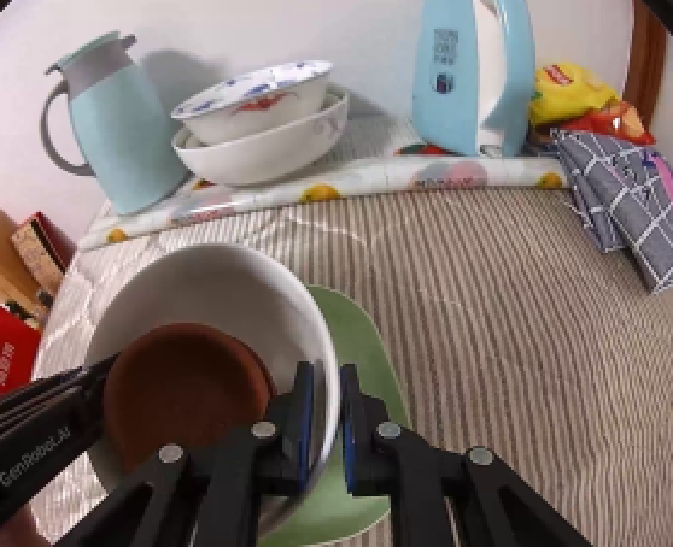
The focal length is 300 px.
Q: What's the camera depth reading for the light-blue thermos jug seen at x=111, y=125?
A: 0.232 m.
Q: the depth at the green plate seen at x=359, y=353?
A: 0.144 m.
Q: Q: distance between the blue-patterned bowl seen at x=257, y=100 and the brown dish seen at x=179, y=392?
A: 0.221 m.
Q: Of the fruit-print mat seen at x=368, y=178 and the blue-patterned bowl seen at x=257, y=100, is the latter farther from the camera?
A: Nope.
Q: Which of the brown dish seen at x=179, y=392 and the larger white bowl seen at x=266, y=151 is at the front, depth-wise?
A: The brown dish.
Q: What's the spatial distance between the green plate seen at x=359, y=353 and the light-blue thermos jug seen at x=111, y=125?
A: 0.344 m.
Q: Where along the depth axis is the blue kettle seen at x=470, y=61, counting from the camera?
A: 0.211 m.
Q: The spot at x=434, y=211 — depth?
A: 0.257 m.
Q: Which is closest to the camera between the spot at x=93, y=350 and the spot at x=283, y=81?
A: The spot at x=93, y=350.
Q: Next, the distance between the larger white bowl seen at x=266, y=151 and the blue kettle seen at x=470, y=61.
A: 0.212 m.
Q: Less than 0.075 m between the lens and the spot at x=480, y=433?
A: Nope.
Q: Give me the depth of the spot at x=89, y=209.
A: 0.450 m.
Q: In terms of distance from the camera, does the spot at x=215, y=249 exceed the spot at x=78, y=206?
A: Nope.
